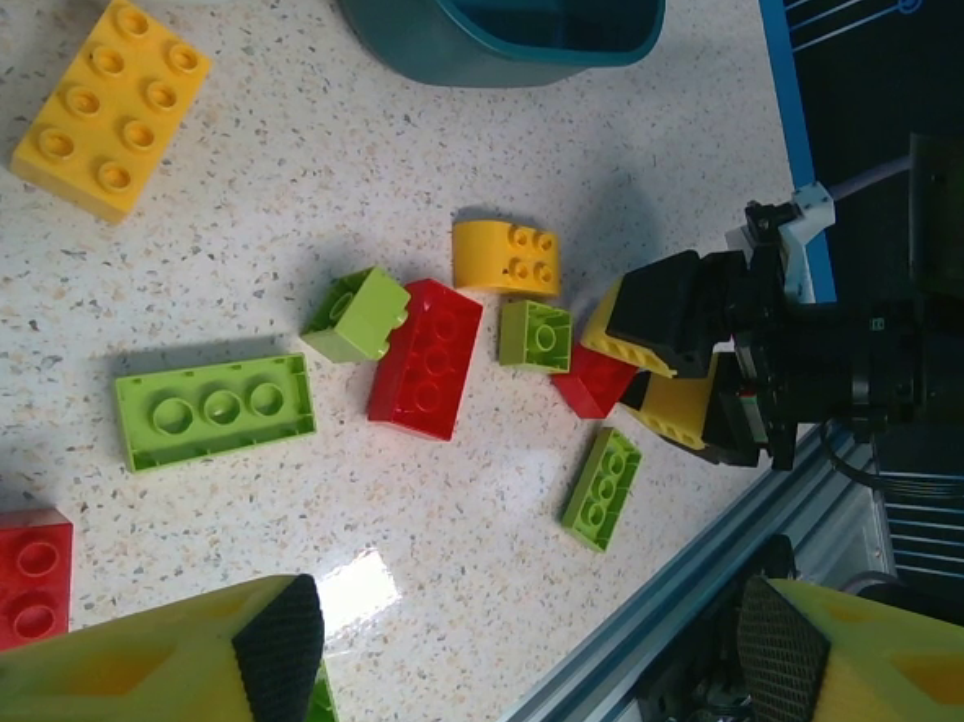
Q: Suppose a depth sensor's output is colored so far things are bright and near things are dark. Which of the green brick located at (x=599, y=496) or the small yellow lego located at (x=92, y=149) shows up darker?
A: The small yellow lego.
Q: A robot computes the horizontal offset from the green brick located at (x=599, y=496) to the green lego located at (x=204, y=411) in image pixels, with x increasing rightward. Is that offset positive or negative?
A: Negative.
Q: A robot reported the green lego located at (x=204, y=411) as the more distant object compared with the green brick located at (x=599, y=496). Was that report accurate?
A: No.
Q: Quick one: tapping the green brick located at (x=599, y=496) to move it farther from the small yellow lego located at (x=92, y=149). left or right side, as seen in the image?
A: Left.
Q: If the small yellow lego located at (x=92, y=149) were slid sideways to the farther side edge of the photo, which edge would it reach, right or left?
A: Right.
